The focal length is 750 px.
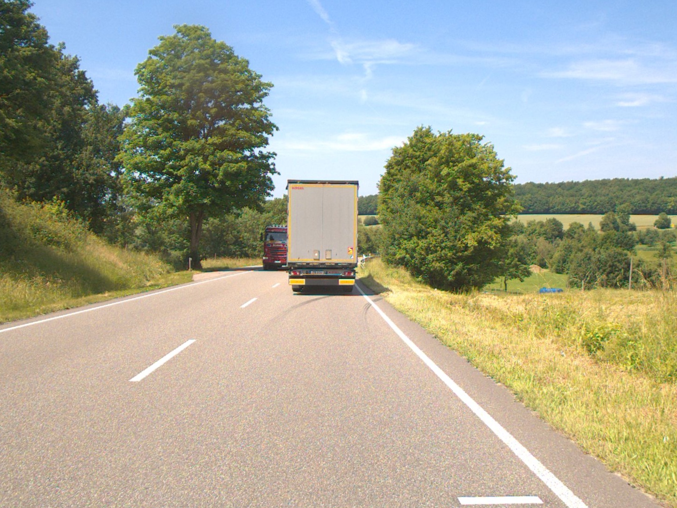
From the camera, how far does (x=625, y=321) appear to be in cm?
1075

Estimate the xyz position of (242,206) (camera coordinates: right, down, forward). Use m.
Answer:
(-7.59, -3.62, 59.81)

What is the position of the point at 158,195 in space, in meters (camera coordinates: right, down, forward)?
(-14.48, -4.51, 60.58)

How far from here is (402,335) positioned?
13.8 metres

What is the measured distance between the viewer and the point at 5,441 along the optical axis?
6039 millimetres

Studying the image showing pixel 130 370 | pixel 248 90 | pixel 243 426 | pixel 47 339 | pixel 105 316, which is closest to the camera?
pixel 243 426

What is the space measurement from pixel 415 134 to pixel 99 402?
54504 mm

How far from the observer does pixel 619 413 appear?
6.73 meters

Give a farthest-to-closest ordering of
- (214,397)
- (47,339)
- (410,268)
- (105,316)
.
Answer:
(410,268) > (105,316) > (47,339) > (214,397)

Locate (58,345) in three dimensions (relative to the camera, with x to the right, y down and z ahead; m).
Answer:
(-4.44, 1.38, 11.94)

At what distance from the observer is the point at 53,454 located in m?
5.63

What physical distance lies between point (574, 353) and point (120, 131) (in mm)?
56521

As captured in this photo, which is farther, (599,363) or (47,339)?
(47,339)

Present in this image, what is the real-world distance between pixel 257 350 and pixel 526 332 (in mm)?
5308

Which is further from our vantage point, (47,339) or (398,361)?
(47,339)

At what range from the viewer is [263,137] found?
5897 centimetres

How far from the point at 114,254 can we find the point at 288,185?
59.1 ft

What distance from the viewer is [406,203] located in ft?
182

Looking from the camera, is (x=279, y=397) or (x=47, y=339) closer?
(x=279, y=397)

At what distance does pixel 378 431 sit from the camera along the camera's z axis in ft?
21.2

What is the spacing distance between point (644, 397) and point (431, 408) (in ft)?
7.61

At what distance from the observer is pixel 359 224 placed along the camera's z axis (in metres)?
25.9

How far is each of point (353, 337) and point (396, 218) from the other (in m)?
42.3
